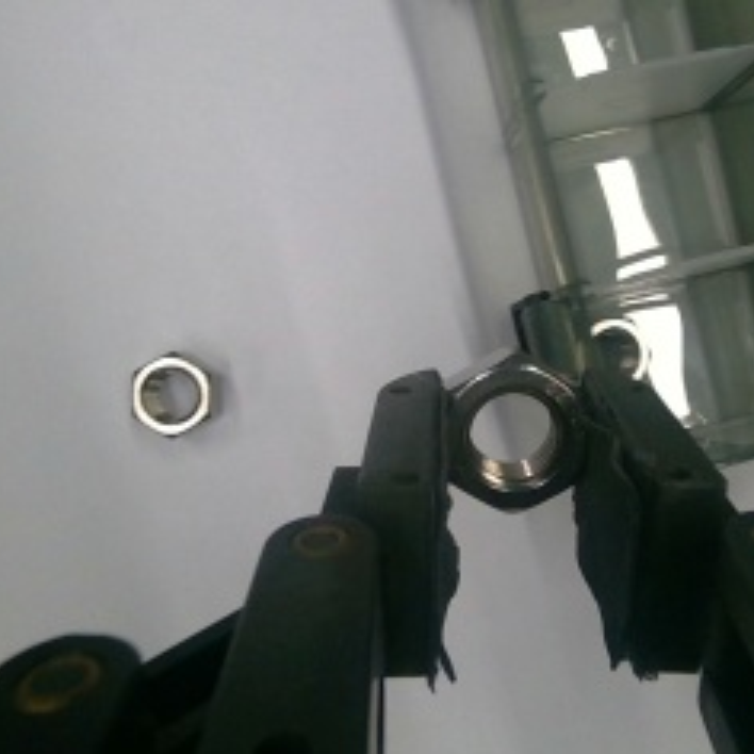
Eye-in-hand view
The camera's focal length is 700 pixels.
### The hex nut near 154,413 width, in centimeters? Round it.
approx. 2 centimeters

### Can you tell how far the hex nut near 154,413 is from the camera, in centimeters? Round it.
approx. 19 centimeters

